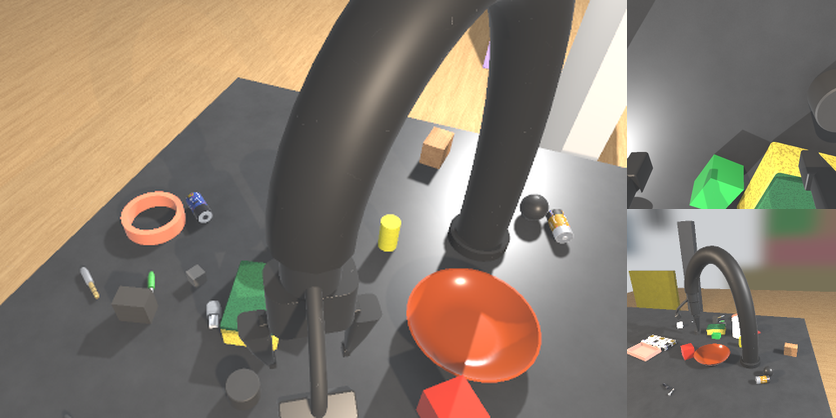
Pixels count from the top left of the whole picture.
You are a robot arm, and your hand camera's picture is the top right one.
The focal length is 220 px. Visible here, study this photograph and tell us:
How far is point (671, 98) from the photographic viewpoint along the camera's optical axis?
0.583ft

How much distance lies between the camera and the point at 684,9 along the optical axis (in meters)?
0.140

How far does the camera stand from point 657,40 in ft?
0.499

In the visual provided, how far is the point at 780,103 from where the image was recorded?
0.176m

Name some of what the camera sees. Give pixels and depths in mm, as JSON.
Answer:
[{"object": "block", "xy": [717, 184], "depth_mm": 193}, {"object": "sponge", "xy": [782, 180], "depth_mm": 166}]

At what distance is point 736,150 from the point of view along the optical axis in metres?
0.207

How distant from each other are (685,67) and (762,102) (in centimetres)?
6.4

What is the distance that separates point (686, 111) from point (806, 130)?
10.3 centimetres

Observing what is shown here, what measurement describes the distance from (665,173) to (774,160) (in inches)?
4.49

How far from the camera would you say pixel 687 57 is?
0.158 m

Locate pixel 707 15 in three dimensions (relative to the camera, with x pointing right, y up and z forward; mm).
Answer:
(-15, 56, 142)

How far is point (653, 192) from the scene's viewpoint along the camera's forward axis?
0.246 m

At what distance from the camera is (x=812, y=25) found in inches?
5.56

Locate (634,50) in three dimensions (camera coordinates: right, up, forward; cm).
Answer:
(-6.6, 3.7, 15.7)
